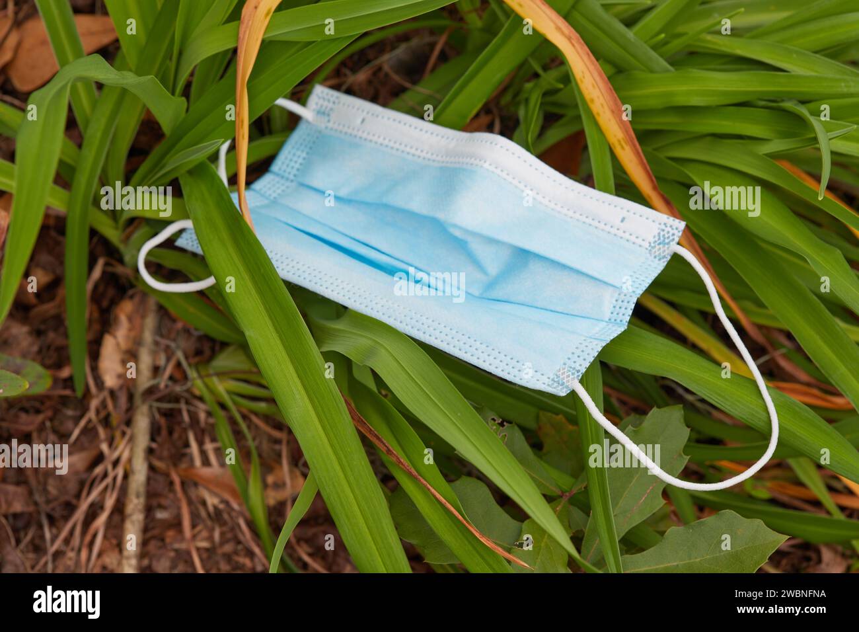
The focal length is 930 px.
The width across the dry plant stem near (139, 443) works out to 0.8 centimeters.
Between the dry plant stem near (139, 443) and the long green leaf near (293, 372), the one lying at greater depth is the dry plant stem.
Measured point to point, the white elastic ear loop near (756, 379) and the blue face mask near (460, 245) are 13.3 centimeters apart.
